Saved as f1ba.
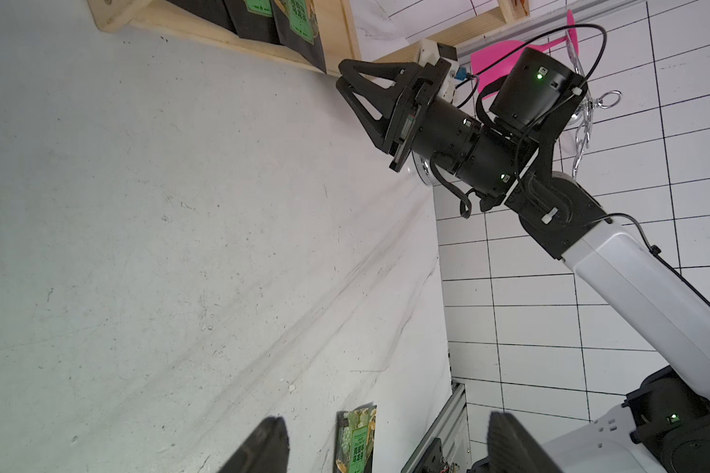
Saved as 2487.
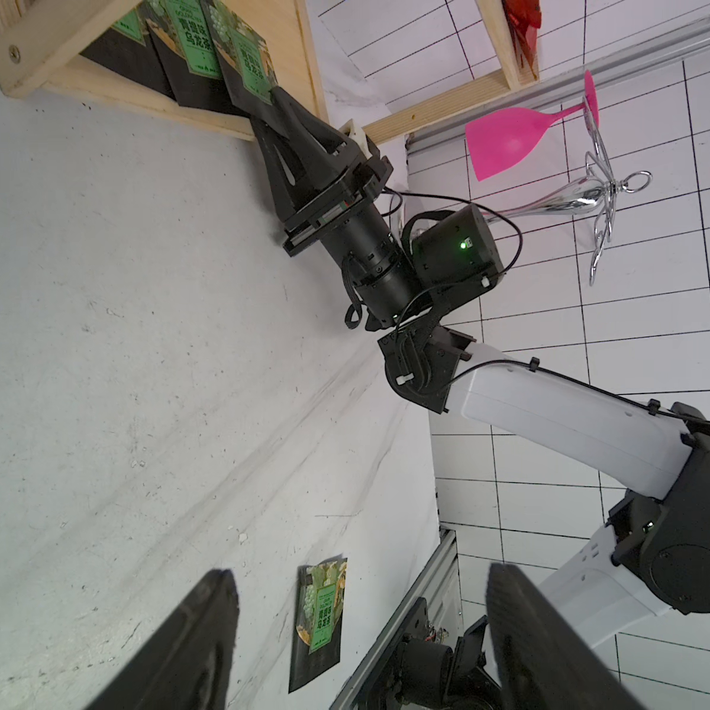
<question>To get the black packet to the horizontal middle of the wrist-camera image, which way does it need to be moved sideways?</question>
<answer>right</answer>
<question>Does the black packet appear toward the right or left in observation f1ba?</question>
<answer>left</answer>
